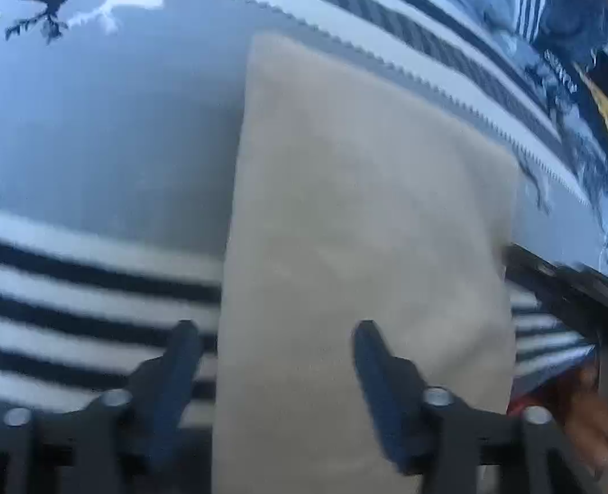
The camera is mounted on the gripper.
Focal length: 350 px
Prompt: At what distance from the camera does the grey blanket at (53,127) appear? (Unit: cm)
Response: About 14.7 cm.

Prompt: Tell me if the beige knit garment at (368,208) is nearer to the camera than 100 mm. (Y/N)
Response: N.

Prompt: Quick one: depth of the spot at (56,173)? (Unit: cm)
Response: About 14.3 cm.

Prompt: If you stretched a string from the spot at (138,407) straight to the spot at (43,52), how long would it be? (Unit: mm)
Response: About 219 mm.

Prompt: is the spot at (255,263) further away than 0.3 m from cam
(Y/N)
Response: N.

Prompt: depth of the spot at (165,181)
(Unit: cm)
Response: About 17.1 cm.

